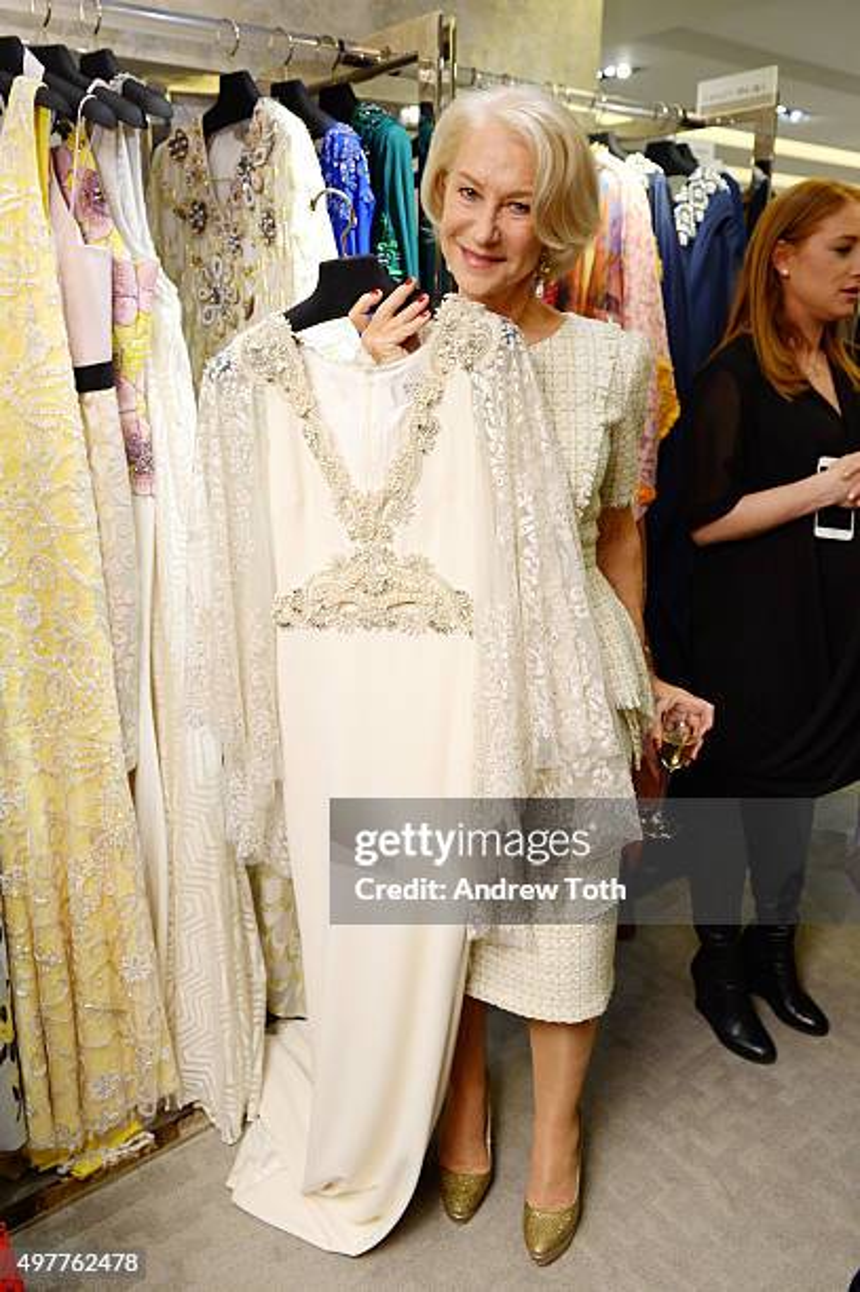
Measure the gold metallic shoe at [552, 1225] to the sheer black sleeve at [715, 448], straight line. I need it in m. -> Around 1.28 m, point to point.
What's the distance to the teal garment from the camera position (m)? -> Looks like 2.76 m.
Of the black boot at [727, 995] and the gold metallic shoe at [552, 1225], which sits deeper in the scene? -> The black boot is deeper.
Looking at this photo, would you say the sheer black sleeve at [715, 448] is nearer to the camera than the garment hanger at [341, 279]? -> no
